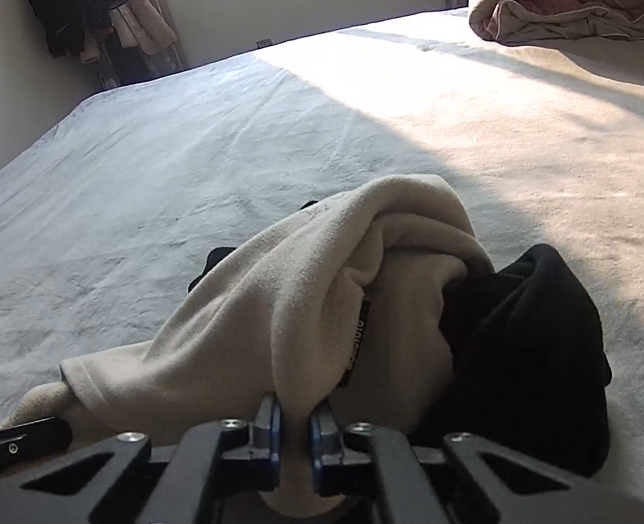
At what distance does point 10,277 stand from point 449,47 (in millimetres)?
856

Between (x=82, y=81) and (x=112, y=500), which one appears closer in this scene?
(x=112, y=500)

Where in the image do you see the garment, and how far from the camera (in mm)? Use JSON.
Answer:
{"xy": [527, 346], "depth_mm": 141}

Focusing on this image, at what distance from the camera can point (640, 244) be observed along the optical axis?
279 mm

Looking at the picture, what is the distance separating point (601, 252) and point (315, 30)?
234.8 centimetres

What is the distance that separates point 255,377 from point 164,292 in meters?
0.265

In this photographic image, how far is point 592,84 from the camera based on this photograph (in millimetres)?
525

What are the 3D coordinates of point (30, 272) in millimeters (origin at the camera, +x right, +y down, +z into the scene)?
(-369, 9, 505)

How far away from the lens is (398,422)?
0.479ft

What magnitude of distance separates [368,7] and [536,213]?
222.3 centimetres

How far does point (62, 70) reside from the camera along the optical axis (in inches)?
84.55

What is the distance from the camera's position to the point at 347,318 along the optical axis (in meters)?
0.137

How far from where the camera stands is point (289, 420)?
0.120 metres

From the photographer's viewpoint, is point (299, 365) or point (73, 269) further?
point (73, 269)

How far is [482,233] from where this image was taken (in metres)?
0.335

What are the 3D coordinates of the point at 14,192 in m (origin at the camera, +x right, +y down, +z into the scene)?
(-0.723, -0.177, 0.914)

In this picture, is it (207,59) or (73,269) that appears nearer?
(73,269)

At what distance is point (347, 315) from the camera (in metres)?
0.137
